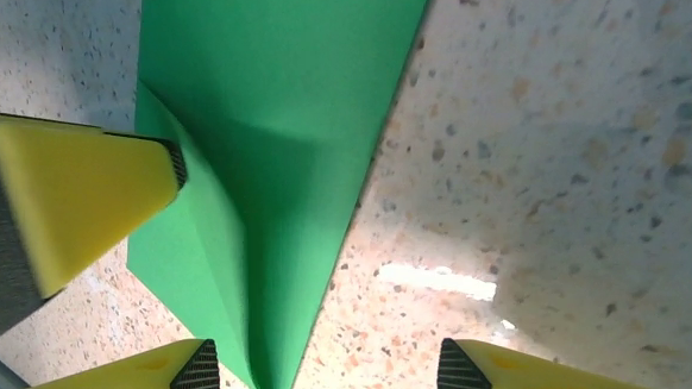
(1) Looking at the wrist camera feed, what's the up/down separation between the green sheet at (284,5) and the gripper's pointing line?
Solution: 62 millimetres up
(2) Is the green sheet at (284,5) still farther away than 85 millimetres along the line the tool tip is pointing? (Y/N)
Solution: N
(3) Is the green sheet at (284,5) sitting left or right of the fingertips?
Solution: left
